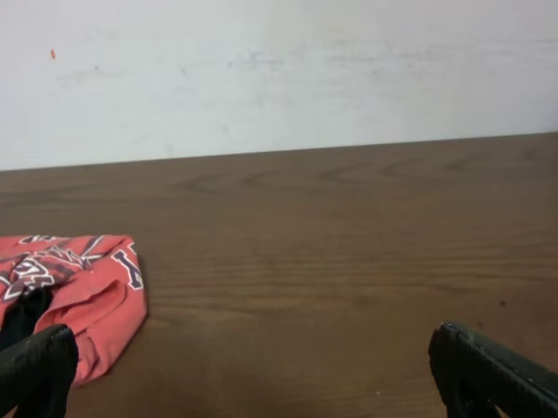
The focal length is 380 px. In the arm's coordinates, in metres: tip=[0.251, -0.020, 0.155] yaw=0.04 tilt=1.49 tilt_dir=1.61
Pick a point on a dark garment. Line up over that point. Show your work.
Dark garment: at (23, 314)
Where the gripper would land: below the image
Gap right in the image ≈ -0.174 m
Gap up in the image ≈ 0.136 m
Image right, in the arm's axes = (cos(yaw), sin(yaw)) = (cos(0.04), sin(0.04)) = (0.999, 0.040)
Image up, in the arm's axes = (-sin(yaw), cos(yaw)) = (-0.040, 0.999)
Move = gap right * image right + gap up * image up = -0.174 * (0.999, 0.040) + 0.136 * (-0.040, 0.999) = (-0.179, 0.129) m
Target = tip + move = (0.251, -0.020) + (-0.179, 0.129) = (0.072, 0.109) m
Distance to move = sqrt((-0.179)^2 + 0.129^2) = 0.221 m
Lined up before moving (within 0.02 m)? 0.221 >= 0.02, so no
